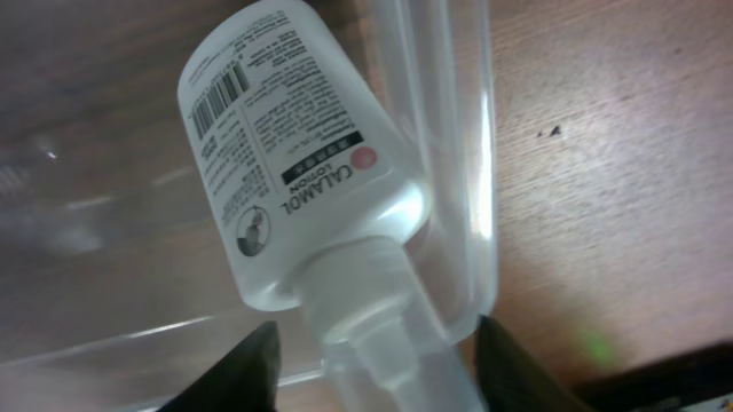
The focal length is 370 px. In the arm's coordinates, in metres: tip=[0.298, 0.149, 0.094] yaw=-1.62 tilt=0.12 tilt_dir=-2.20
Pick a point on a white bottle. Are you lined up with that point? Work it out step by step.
White bottle: pixel (309, 166)
Where the gripper would land: (362, 341)
Offset right in the picture ≈ -0.011 m
Offset up in the picture ≈ 0.040 m
Picture right, in the arm's axes = (cos(yaw), sin(yaw)) = (cos(-1.62), sin(-1.62)) = (-0.049, -0.999)
Picture up, in the arm's axes = (-sin(yaw), cos(yaw)) = (0.999, -0.049)
Move = offset right × picture right + offset up × picture up = -0.011 × (-0.049, -0.999) + 0.040 × (0.999, -0.049) = (0.040, 0.009) m
Goal = tip + move = (0.298, 0.149) + (0.040, 0.009) = (0.338, 0.158) m
Distance to move = √(0.040² + 0.009²) = 0.041 m
Lined up (within 0.02 m)? 0.041 ≥ 0.02, so no
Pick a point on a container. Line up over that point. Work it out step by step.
Container: pixel (126, 315)
Where the gripper would land: (362, 341)
Offset right in the picture ≈ -0.129 m
Offset up in the picture ≈ -0.082 m (measured parallel to the ground, though from here the point appears above the landing spot)
Picture right, in the arm's axes = (cos(yaw), sin(yaw)) = (cos(-1.62), sin(-1.62)) = (-0.049, -0.999)
Picture up, in the arm's axes = (-sin(yaw), cos(yaw)) = (0.999, -0.049)
Move = offset right × picture right + offset up × picture up = -0.129 × (-0.049, -0.999) + (-0.082) × (0.999, -0.049) = (-0.076, 0.133) m
Goal = tip + move = (0.298, 0.149) + (-0.076, 0.133) = (0.222, 0.282) m
Distance to move = √((-0.076)² + 0.133²) = 0.153 m
Lined up to begin with (within 0.02 m)? 0.153 ≥ 0.02, so no
